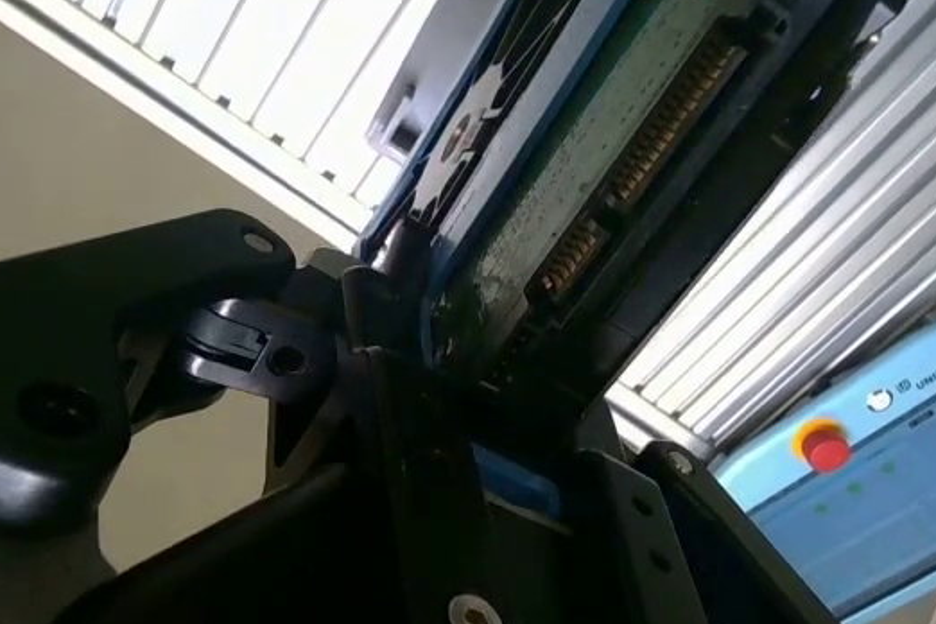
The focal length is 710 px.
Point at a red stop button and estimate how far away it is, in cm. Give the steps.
Location: (827, 452)
Endpoints: (809, 433), (842, 466)
Size in pixels = sqrt((842 - 809)**2 + (466 - 433)**2) = 47 px
Physical size ~ 3.1 cm
Depth = focal length * physical size / size in pixels = 710 * 3.1 / 47 = 46.8 cm
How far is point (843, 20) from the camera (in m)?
0.09
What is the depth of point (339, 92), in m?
0.45
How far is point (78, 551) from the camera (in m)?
0.07
